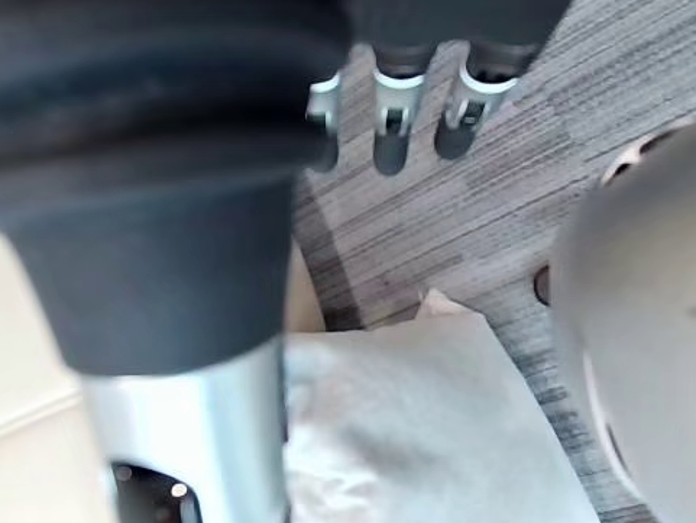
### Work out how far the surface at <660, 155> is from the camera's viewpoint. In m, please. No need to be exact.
0.09

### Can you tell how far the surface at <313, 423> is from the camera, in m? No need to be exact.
0.30

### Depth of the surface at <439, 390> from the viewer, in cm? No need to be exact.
39

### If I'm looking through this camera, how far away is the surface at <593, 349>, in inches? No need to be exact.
4

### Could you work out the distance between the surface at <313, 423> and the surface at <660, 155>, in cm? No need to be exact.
26

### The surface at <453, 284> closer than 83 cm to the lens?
yes

